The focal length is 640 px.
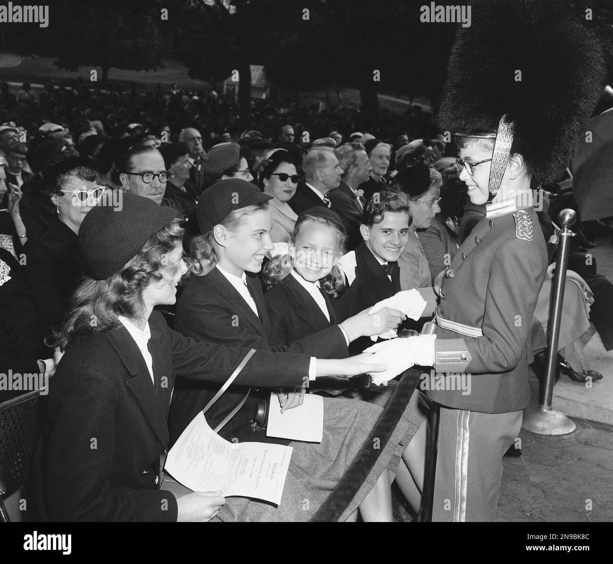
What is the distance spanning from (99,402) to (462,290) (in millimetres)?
1439

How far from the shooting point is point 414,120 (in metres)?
24.8

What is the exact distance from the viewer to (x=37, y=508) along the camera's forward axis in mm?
2158

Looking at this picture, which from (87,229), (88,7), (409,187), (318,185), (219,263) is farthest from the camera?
(88,7)

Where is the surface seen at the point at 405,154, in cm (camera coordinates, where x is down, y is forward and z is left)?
(-187, 945, -146)

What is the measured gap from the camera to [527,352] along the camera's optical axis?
3.05m

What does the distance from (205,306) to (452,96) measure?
1454mm

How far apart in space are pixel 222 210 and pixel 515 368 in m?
1.52

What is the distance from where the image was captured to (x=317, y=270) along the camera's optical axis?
3.63 m

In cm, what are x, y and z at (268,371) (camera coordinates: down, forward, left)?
(38, 270, 16)

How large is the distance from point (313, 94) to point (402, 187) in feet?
150

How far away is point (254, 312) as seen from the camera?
3.15 metres

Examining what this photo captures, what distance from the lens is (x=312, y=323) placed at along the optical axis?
11.5ft

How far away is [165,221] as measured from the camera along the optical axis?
244cm

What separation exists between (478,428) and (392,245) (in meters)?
1.99

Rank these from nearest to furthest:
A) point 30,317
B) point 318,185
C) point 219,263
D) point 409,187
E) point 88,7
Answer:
point 219,263, point 30,317, point 409,187, point 318,185, point 88,7

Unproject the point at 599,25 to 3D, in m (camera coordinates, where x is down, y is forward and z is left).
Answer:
(-7.41, 18.53, -8.45)

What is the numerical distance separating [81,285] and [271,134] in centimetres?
1944

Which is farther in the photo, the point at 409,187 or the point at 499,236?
the point at 409,187

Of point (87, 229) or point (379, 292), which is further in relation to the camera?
point (379, 292)

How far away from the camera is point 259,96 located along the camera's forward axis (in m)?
45.8

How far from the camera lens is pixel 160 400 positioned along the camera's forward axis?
8.14ft

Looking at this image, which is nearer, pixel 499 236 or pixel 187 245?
pixel 499 236
